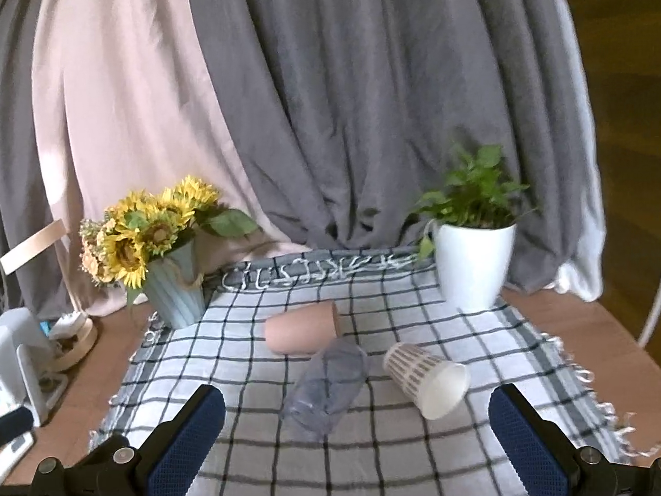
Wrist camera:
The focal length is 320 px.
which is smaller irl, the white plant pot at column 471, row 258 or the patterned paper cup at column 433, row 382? The patterned paper cup.
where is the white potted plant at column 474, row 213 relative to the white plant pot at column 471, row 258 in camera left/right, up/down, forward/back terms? Right by 0.9 centimetres; up by 7.1 centimetres; forward by 0.0 centimetres.
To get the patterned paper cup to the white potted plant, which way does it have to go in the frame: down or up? Up.
